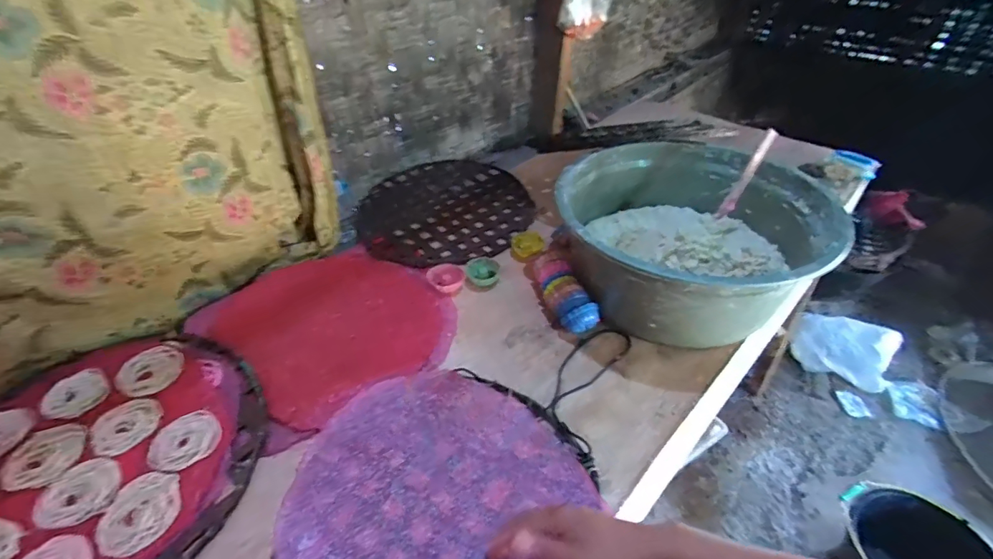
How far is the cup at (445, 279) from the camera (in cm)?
80.2
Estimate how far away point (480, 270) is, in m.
0.798
